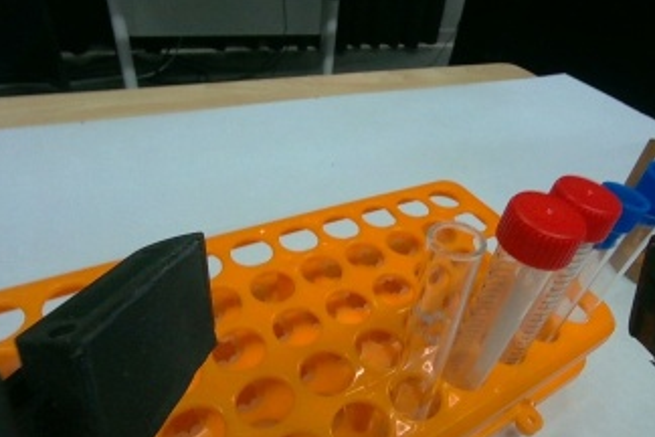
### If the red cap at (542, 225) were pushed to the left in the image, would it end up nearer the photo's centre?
yes

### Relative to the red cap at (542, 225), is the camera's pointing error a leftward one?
yes

